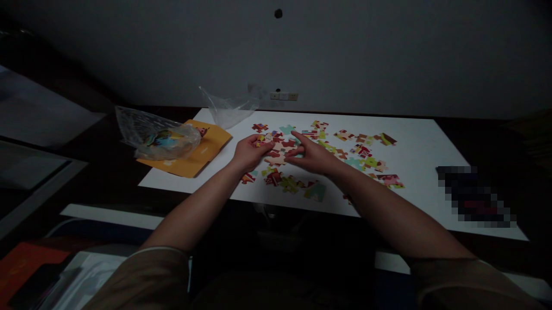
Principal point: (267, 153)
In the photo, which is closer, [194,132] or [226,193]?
[194,132]

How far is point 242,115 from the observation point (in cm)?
51.5

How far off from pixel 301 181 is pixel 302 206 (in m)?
0.079

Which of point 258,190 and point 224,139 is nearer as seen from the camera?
point 258,190

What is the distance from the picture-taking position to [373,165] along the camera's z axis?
1.223 feet

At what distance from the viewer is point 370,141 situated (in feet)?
1.392

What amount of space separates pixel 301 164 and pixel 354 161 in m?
0.166

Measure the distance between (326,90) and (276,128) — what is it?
3.412 feet

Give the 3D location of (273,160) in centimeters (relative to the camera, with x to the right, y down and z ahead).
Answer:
(1.7, 2.6, 38.4)

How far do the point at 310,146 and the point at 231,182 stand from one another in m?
0.224

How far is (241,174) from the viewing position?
1.135ft

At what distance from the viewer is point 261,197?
1.117 feet

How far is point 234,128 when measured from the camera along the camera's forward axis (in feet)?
1.647

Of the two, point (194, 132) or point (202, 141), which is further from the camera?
point (202, 141)

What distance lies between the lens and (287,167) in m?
0.384

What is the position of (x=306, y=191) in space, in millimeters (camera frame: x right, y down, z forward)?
(101, 130, 341)

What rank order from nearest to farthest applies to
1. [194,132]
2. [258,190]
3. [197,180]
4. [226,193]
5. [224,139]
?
[194,132], [226,193], [258,190], [197,180], [224,139]

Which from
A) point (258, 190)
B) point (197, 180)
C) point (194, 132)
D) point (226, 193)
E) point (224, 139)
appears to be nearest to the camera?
point (194, 132)

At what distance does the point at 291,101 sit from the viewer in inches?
50.26

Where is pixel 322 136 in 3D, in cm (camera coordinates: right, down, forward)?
(18.4, -7.5, 44.6)

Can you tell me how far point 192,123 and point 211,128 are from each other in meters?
0.074

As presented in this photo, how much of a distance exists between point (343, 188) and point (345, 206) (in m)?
0.057

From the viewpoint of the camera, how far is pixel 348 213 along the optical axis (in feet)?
1.018
